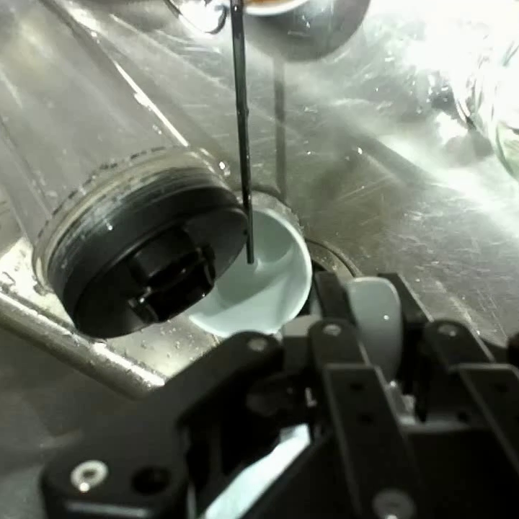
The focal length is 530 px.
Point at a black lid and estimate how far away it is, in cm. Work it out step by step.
Location: (146, 265)
Edge pixels: (67, 312), (238, 203)
Apparent size = sqrt((238 - 67)^2 + (312 - 203)^2) = 203 px
True size ≈ 9.0 cm
Depth = focal length * true size / apparent size = 530 * 9.0 / 203 = 23.5 cm
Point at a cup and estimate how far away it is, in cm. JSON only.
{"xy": [255, 300], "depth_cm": 36.3}
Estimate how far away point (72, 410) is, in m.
0.374
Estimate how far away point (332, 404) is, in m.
0.093
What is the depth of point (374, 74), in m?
0.340
